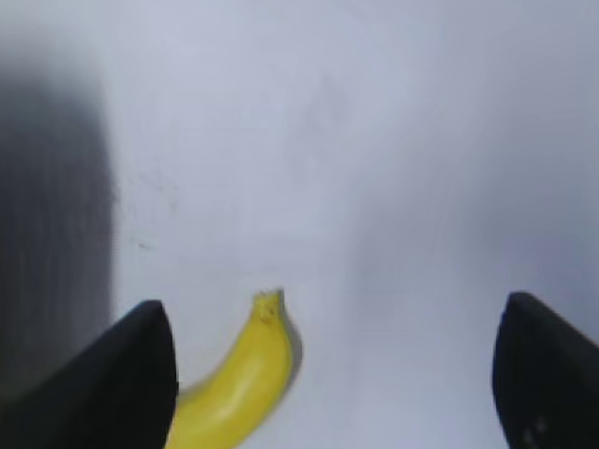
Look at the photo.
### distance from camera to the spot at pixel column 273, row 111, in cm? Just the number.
26.8

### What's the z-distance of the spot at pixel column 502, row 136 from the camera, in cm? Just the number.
26.6

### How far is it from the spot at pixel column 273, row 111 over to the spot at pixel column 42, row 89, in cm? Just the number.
9.8

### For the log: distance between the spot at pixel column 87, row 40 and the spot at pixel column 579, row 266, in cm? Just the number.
23.7

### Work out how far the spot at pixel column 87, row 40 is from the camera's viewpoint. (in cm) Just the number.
26.6

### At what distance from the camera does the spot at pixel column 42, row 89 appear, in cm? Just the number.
27.1

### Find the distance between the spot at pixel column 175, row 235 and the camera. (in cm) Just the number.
28.3

